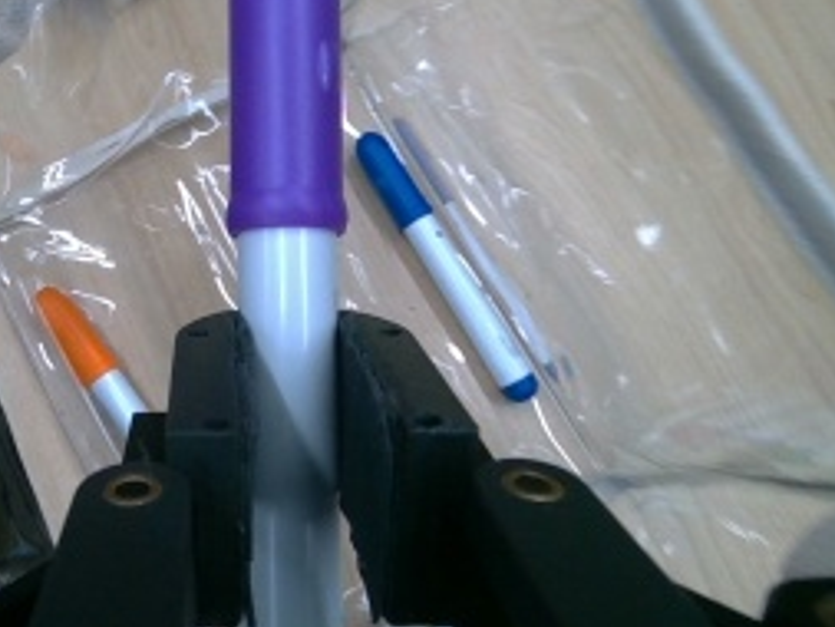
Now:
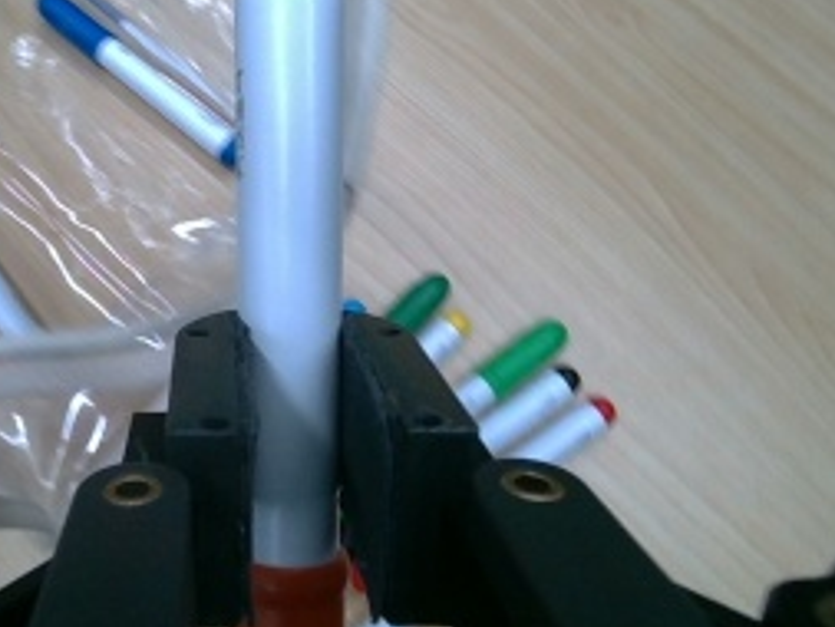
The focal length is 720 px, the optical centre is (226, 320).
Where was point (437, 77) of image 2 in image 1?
[766, 359]
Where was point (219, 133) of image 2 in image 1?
[519, 369]
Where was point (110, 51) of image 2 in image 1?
[422, 225]
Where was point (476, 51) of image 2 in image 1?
[821, 342]
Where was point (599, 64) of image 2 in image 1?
out of view
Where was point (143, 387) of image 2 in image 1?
[352, 612]
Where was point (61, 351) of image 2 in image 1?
hidden
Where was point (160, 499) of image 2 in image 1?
on the gripper
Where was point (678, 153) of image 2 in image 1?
out of view
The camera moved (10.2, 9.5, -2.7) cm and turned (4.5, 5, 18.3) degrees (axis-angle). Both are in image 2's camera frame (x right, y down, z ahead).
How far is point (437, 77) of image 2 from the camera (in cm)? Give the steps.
Same point in image 1: (766, 359)
Lens distortion: small
Without the rotation = (766, 359) rotated by (-4.5, -5, -18.3) degrees = (668, 259)
Shift in x = 668 - 437 = 231 px
Pixels from centre = 668 - 226 = 442 px
Depth = (focal length * move right - pixels from centre * move ahead) / shift = (720 * 10.2 - 442 * (-2.7)) / 231 = (7344 - (-1193.4)) / 231 = 8537.4 / 231 = 37.0 cm
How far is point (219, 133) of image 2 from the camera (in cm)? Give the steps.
Same point in image 1: (519, 369)
Lens distortion: small
Without the rotation = (519, 369) rotated by (-4.5, -5, -18.3) degrees = (459, 340)
Shift in x = 459 - 219 = 240 px
Pixels from centre = 459 - 226 = 233 px
Depth = (focal length * move right - pixels from centre * move ahead) / shift = (720 * 10.2 - 233 * (-2.7)) / 240 = (7344 - (-629.1)) / 240 = 7973.1 / 240 = 33.2 cm
